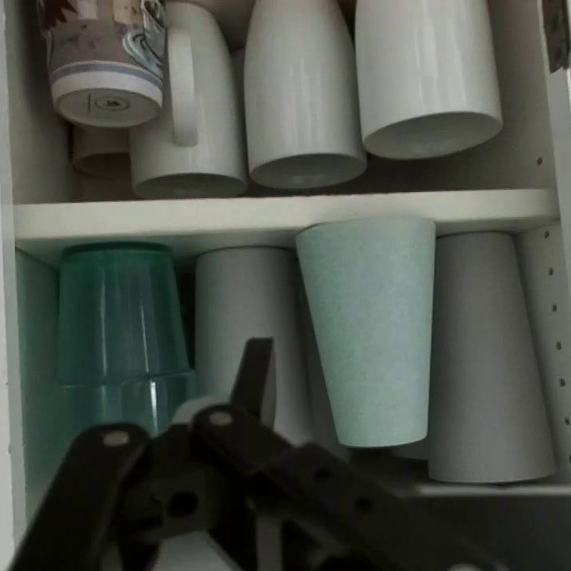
Check whether the width of the light blue cup is under 200 mm. (Y/N) Y
How far does the white mug at (431, 108) lie from the point of view of this shot? Approximately 367 mm.
How long is the light blue cup, measured along its longest visible side? Around 130 mm, longest side.
